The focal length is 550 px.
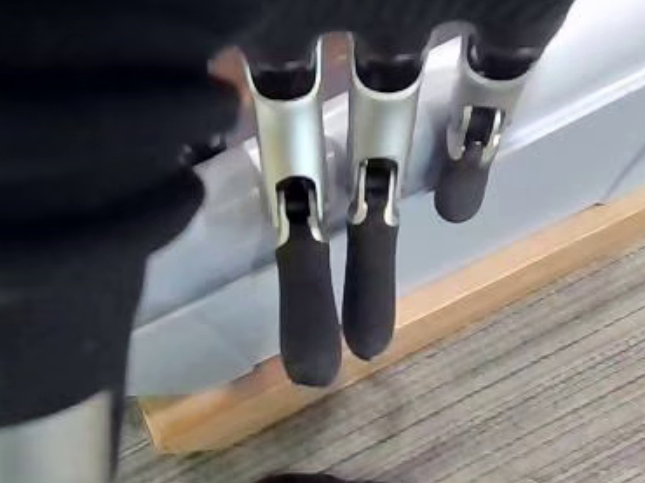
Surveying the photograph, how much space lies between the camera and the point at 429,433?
2.078 feet

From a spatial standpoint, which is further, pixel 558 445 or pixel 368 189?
pixel 558 445

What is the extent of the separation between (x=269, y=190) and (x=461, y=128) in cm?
4.6

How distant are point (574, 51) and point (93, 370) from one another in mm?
138

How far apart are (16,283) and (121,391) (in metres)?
0.023

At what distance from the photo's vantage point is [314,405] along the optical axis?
0.647 m

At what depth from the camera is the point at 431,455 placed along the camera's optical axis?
2.048 feet

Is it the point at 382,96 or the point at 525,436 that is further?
the point at 525,436

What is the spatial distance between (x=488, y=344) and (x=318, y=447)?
0.241m

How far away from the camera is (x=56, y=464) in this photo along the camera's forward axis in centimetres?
6.1

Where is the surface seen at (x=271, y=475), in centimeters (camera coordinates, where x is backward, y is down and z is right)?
(-61.2, 27.1, -5.9)

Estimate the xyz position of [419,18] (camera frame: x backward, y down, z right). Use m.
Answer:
(-0.086, -0.032, 0.014)

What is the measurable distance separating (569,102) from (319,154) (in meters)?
0.078

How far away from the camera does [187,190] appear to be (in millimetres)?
65

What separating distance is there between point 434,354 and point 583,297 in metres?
0.194

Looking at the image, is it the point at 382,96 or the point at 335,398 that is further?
the point at 335,398

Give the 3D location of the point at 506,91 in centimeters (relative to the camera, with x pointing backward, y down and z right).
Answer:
(-11.9, -3.0, 3.7)

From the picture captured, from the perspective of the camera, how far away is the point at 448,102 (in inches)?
5.14

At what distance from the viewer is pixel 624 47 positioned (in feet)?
0.489

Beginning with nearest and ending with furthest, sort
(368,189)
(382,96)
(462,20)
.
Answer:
1. (462,20)
2. (382,96)
3. (368,189)

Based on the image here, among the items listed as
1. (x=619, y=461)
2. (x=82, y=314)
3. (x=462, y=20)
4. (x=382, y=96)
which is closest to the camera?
(x=82, y=314)

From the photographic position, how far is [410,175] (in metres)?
0.142

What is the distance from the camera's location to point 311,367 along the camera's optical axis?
13.7 centimetres
